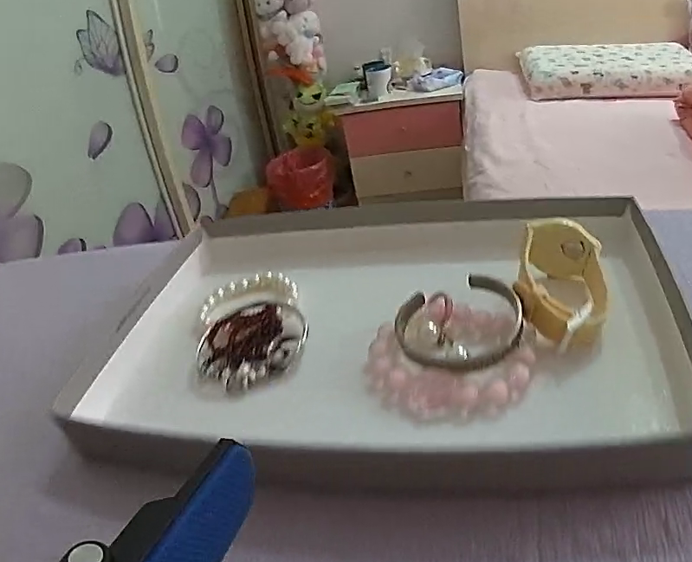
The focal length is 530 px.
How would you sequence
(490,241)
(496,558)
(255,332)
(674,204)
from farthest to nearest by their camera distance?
(674,204), (490,241), (255,332), (496,558)

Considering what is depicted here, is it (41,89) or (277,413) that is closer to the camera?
(277,413)

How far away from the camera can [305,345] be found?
0.31 metres

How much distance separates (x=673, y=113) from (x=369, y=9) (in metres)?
1.26

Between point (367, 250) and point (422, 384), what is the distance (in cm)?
14.5

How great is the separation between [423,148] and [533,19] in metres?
0.68

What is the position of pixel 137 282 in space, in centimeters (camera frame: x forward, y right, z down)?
(43.5, -18.1, 0.1)

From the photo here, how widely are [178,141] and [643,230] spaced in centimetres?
158.7

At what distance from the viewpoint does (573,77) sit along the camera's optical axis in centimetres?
151.1

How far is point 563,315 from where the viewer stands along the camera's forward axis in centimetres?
24.7

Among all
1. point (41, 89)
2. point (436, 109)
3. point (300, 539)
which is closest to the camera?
point (300, 539)

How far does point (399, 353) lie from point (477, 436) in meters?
0.06

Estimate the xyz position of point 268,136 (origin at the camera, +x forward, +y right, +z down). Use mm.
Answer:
(2325, -363, -636)

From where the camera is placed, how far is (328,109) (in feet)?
6.24

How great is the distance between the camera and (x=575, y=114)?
140.6 cm

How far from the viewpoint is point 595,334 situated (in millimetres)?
254

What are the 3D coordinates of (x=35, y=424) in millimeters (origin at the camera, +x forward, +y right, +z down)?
(307, -216, 91)

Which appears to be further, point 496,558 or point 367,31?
point 367,31

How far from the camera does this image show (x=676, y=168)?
104.8 centimetres

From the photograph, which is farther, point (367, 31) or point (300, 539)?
point (367, 31)

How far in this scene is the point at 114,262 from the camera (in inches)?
18.89

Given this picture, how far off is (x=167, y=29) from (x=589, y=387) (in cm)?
172.3

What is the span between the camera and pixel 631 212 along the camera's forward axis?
312mm
